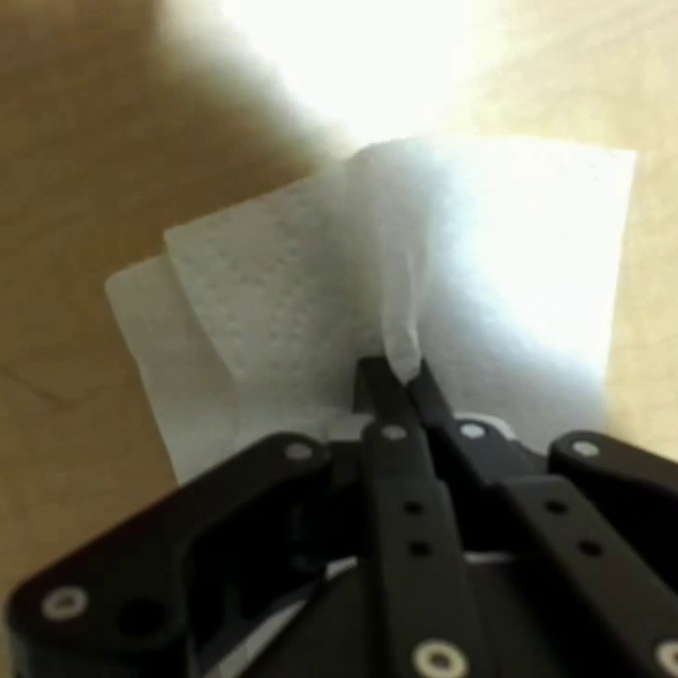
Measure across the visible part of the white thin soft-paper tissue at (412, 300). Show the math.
Actual span ~ 12.3 cm
Opposite edges: (121, 326), (615, 282)
Span in pixels = sqrt((615 - 121)**2 + (326 - 282)**2) = 496 px
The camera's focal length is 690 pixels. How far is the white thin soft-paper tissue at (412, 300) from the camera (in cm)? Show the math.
Distance = focal length * actual span / span in pixels = 690 * 12.3 / 496 = 17.1 cm
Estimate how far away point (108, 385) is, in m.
0.17
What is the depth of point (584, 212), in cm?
17.0
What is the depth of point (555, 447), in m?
0.12
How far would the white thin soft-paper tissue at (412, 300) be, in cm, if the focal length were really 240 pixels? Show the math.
Distance = focal length * actual span / span in pixels = 240 * 12.3 / 496 = 6.0 cm
